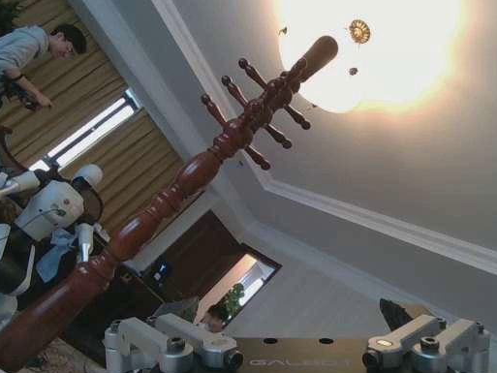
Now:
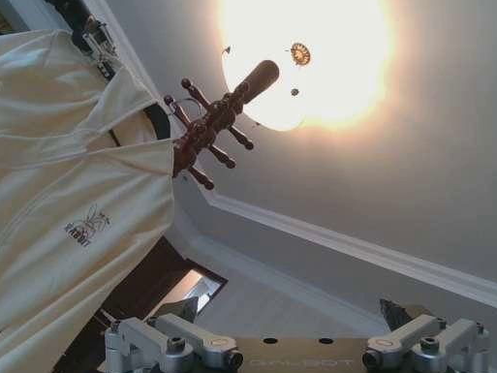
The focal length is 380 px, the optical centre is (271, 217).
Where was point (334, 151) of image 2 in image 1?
[394, 133]
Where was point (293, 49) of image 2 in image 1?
[351, 27]
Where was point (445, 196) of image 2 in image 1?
out of view
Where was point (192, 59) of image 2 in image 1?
[249, 43]
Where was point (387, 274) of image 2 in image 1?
[447, 263]
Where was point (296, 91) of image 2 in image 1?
[355, 70]
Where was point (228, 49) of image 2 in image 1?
[284, 30]
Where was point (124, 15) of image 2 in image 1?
[184, 3]
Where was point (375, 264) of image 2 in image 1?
[435, 252]
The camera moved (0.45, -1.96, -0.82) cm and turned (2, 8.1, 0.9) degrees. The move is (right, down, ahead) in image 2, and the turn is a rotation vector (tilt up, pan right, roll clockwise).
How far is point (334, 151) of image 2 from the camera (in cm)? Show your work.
Same point in image 1: (394, 133)
Lens distortion: small
With the camera's turn undone = (394, 133) rotated by (-2, -8.1, -0.9) degrees = (335, 148)
Disparity in y = 148 - 151 = -3 px, too small to triangulate
Depth by eye ≈ 259.1 cm
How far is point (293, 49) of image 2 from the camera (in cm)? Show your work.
Same point in image 1: (351, 27)
Lens distortion: small
With the camera's turn undone = (351, 27) rotated by (-2, -8.1, -0.9) degrees = (293, 46)
Disparity in y = 46 - 49 = -3 px, too small to triangulate
Depth by eye ≈ 218.3 cm
